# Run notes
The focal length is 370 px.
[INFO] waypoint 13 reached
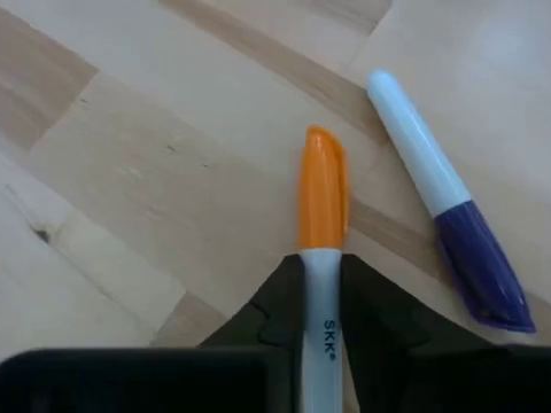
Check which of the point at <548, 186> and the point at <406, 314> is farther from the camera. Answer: The point at <548, 186>.
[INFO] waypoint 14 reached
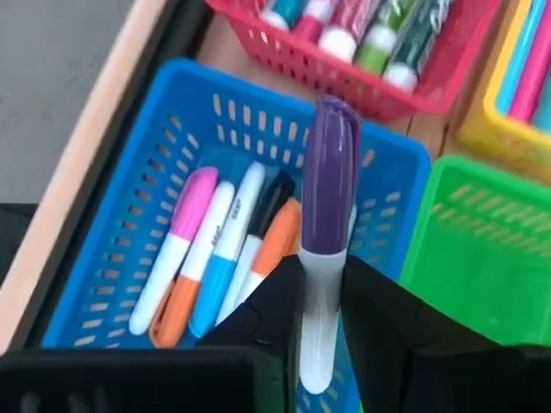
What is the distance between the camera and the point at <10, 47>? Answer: 110.8 centimetres.
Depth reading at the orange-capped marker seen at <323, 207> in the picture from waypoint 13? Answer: 9.9 centimetres.
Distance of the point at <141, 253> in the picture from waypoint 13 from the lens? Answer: 10.7 centimetres.
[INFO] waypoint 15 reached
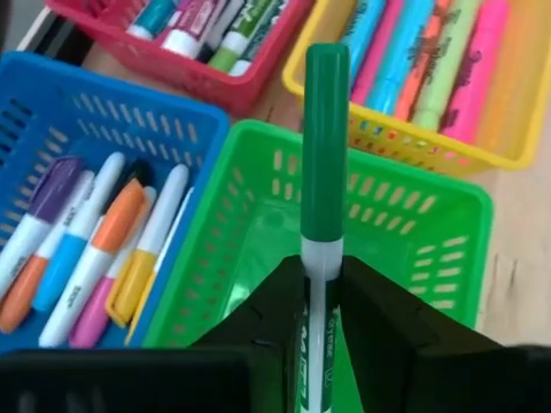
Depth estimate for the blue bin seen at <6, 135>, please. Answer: 18.3 centimetres.
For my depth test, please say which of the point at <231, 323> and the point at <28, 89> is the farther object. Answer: The point at <28, 89>.
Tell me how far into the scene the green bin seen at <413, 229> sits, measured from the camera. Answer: 18.5 centimetres.
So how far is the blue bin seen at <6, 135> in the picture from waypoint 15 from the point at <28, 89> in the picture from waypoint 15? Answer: 2.5 centimetres.
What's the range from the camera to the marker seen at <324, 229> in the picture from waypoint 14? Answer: 9.3 centimetres.
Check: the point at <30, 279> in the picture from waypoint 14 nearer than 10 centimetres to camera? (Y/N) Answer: N.
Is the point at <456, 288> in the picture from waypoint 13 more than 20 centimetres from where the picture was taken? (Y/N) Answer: N.
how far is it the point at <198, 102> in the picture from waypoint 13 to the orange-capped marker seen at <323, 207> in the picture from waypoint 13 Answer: 5.2 centimetres.
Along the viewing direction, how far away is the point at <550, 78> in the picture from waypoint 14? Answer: 18.1 centimetres.
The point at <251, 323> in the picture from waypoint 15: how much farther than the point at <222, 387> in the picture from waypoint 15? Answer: 3.0 centimetres.
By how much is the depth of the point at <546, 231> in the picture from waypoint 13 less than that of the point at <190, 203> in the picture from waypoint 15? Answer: 4.8 centimetres.
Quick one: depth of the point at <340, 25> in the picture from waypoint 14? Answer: 17.2 centimetres.
